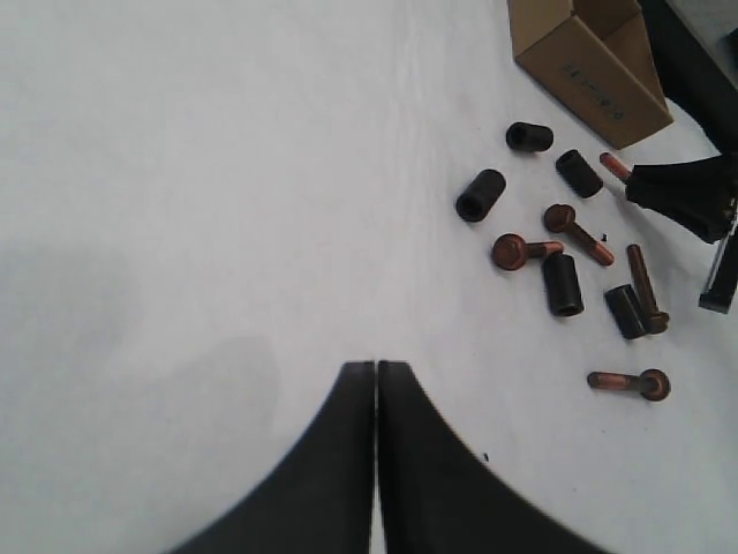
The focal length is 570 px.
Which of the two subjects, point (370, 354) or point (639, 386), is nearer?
point (370, 354)

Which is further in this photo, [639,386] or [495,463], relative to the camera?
[639,386]

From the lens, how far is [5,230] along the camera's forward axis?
6.29 inches

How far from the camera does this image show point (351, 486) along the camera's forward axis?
0.073 metres

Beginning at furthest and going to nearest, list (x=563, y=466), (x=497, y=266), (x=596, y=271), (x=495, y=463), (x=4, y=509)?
1. (x=596, y=271)
2. (x=497, y=266)
3. (x=563, y=466)
4. (x=495, y=463)
5. (x=4, y=509)

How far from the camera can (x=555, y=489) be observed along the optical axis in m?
0.275

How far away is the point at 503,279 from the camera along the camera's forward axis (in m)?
0.314

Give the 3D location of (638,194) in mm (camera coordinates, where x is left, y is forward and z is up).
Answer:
(-187, 399, 40)

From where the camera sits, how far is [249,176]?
0.224 meters

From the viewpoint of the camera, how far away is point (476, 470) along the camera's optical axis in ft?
0.252

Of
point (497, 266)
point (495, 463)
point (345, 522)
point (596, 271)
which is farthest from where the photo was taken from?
point (596, 271)

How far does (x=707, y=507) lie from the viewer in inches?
14.52

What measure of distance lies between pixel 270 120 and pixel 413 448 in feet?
0.612

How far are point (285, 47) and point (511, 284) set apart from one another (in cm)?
17.1

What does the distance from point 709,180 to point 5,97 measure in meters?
0.376

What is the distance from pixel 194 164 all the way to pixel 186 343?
67 millimetres

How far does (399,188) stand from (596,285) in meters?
0.179

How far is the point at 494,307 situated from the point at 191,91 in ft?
0.589

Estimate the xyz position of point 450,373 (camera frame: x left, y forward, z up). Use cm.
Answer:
(-3.6, 25.7, -5.5)

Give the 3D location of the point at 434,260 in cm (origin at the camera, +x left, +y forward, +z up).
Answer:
(-3.2, 28.0, -0.4)

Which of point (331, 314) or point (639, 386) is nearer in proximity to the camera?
point (331, 314)

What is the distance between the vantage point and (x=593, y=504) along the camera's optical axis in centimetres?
29.1

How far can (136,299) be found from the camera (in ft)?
0.579
